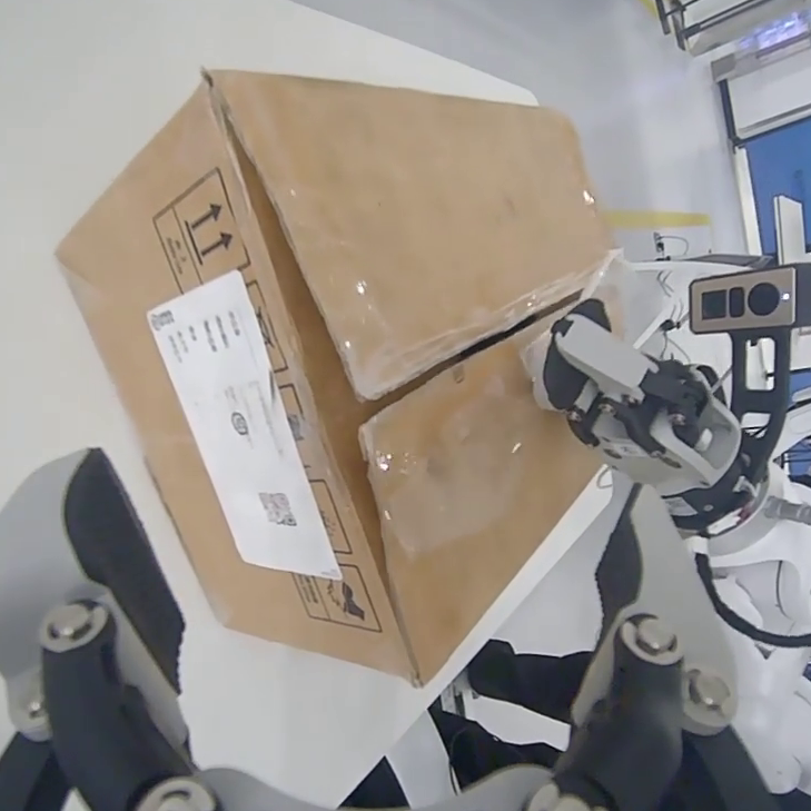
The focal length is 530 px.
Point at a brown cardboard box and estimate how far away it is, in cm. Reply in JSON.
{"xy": [389, 227], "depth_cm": 20.5}
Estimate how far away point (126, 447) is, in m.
0.295
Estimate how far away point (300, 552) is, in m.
0.232
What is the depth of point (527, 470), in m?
0.285
